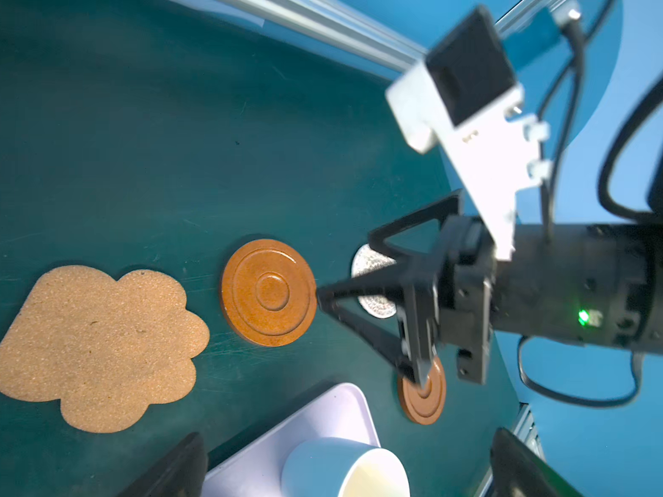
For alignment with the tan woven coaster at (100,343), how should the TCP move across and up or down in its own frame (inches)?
7 in left; 2 in down
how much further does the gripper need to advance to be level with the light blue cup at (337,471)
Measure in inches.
approx. 3 in
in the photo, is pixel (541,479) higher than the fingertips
no
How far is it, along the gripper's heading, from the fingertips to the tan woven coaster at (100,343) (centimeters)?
approx. 11 cm
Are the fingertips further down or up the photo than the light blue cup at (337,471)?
up
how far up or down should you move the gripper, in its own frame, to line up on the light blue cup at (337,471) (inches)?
5 in down
